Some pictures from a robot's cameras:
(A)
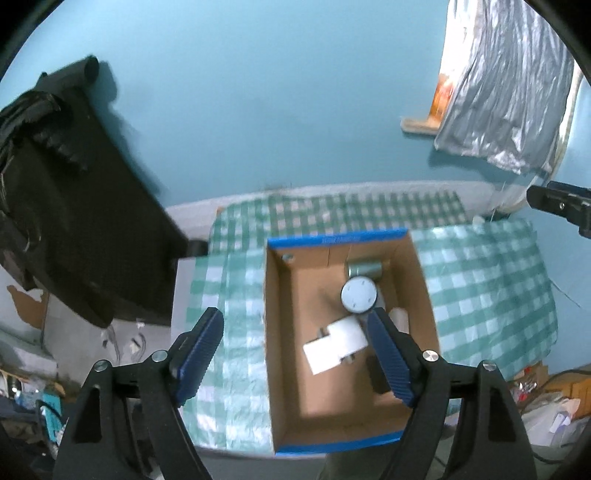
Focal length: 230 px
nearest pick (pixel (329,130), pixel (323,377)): pixel (323,377)
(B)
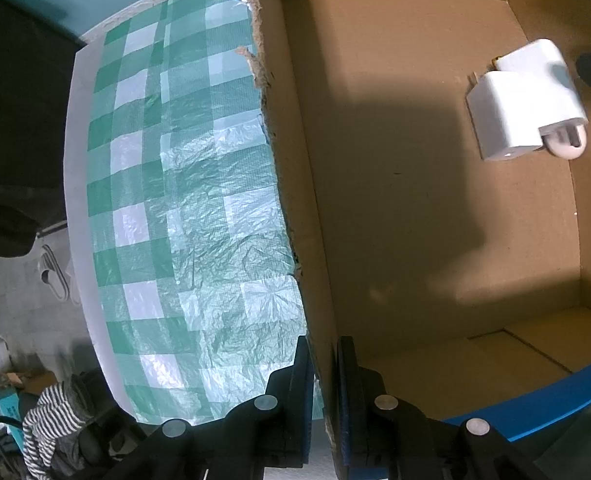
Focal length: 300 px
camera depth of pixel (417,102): 18.2 centimetres
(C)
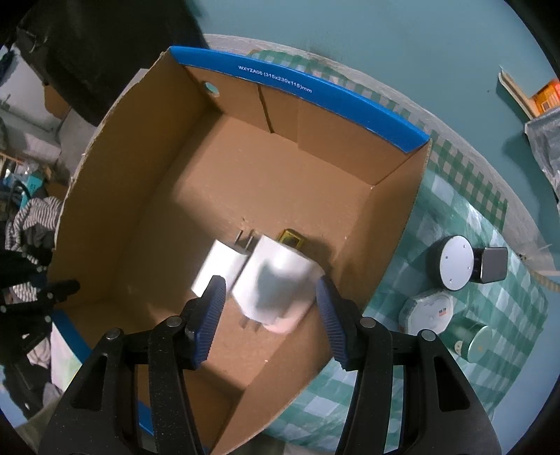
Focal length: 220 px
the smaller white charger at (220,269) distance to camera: 17.2 centimetres
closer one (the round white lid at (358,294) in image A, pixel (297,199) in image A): the round white lid at (358,294) in image A
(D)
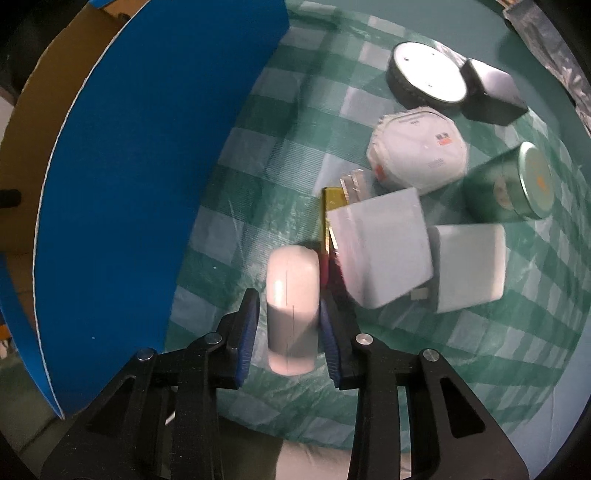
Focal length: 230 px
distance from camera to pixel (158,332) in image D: 12.3 centimetres
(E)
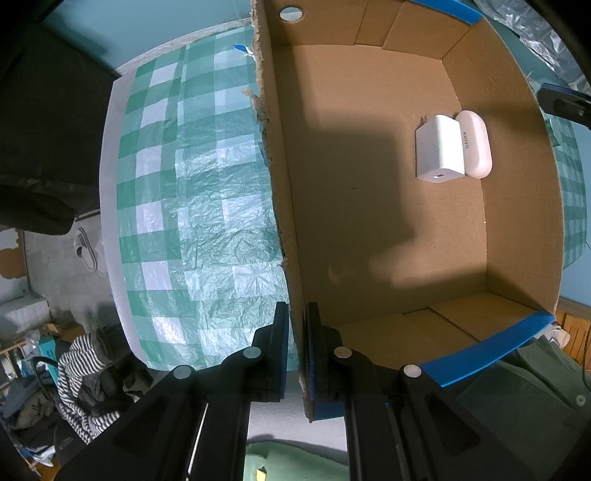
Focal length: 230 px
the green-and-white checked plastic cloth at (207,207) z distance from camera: 19.5 centimetres
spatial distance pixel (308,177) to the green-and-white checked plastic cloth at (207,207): 9.6 centimetres
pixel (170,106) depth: 18.2 centimetres
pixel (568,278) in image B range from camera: 16.9 centimetres
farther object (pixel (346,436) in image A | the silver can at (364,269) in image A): the silver can at (364,269) in image A
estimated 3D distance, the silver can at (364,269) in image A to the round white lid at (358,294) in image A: 4.9 centimetres
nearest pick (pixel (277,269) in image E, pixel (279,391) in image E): pixel (279,391) in image E
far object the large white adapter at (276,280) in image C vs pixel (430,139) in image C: the large white adapter at (276,280) in image C
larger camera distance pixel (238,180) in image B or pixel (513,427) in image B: pixel (238,180) in image B
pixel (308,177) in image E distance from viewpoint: 18.9 centimetres
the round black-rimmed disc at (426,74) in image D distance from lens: 10.0 centimetres
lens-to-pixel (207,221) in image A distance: 105.8 centimetres
